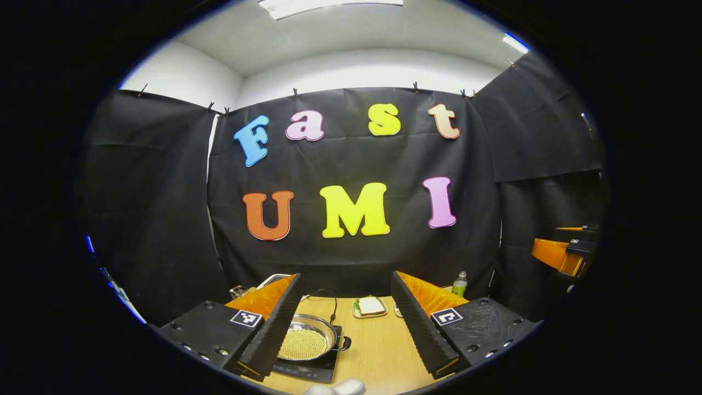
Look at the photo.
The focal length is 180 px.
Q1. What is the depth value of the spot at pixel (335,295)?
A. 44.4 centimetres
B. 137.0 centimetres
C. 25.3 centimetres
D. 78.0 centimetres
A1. D.

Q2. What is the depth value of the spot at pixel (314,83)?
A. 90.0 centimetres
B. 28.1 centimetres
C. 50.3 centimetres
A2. A.

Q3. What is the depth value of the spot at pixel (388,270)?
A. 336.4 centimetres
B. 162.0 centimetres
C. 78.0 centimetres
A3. C.

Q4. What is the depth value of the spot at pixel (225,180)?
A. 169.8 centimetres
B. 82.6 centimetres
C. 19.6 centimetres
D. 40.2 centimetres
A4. B.

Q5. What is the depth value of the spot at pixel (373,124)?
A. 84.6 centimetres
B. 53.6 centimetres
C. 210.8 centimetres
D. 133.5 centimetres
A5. A.

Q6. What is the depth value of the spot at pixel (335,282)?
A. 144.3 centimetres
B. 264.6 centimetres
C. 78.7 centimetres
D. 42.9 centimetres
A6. C.

